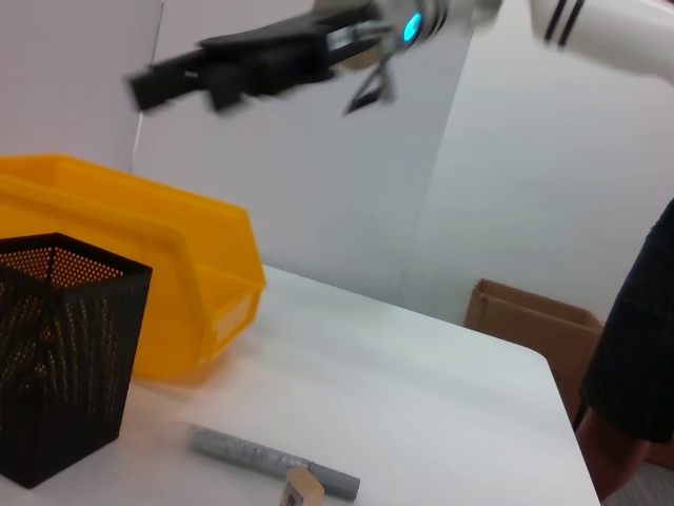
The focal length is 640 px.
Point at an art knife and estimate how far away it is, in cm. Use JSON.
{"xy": [264, 456], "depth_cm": 38.9}
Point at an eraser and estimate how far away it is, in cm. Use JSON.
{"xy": [300, 488], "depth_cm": 33.1}
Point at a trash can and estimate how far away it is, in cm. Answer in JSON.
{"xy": [170, 286], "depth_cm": 43.9}
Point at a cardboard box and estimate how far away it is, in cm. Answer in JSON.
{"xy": [532, 322], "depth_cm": 246.4}
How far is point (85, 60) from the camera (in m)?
0.717
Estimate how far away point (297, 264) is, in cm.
88.8
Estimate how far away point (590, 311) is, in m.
2.748
